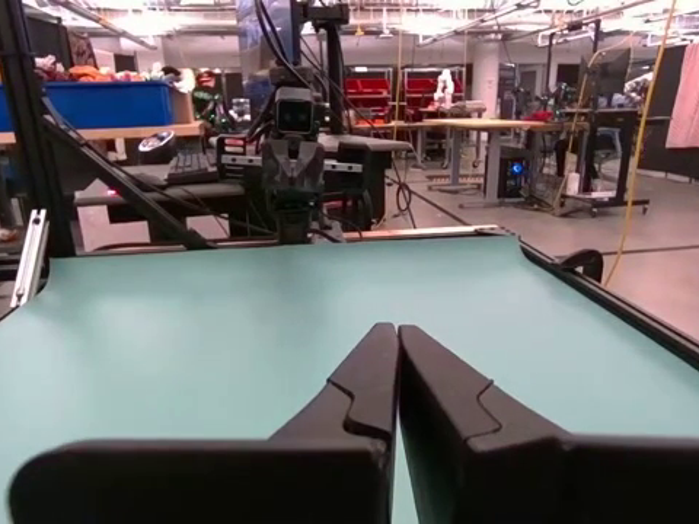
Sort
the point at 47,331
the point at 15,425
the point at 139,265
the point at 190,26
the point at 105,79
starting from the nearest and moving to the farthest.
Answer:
the point at 15,425
the point at 47,331
the point at 139,265
the point at 105,79
the point at 190,26

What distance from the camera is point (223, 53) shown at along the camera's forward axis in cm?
467.7

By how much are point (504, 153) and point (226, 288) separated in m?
4.639

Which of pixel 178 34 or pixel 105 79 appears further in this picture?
pixel 178 34

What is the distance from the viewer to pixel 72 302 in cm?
62.5

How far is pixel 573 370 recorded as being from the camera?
47.0cm

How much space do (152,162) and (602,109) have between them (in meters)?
4.582

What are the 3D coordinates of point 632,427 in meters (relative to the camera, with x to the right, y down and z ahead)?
(0.238, 0.139, 0.390)

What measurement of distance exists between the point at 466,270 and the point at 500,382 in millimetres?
292

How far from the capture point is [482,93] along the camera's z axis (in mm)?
5333

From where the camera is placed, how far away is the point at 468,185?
530.6 cm

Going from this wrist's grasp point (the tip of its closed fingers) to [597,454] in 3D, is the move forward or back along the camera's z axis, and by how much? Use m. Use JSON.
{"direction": "back", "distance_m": 0.075}

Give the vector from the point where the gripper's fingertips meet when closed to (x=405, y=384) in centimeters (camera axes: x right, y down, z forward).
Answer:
(0.0, 0.3, -2.2)

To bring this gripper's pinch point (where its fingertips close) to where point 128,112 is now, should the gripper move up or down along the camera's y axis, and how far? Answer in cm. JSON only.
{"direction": "up", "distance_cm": 80.2}

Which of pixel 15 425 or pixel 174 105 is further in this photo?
pixel 174 105

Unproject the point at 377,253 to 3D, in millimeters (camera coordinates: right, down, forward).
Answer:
(48, -13, 794)

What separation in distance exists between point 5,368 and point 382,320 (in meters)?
0.411

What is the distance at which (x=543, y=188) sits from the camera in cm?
484.2

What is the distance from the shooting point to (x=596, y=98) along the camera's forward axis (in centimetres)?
472.5

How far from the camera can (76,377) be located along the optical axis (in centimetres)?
46.5

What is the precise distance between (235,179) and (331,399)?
1.122 meters

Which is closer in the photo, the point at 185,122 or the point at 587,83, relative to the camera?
the point at 185,122

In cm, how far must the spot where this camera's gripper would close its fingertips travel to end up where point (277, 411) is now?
33.7

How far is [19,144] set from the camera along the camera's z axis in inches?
26.92

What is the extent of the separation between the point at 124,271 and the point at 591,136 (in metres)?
5.069

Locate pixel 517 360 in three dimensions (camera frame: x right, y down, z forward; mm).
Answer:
(177, 104, 492)

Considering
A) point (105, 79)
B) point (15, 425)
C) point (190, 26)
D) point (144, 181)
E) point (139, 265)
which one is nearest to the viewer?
point (15, 425)
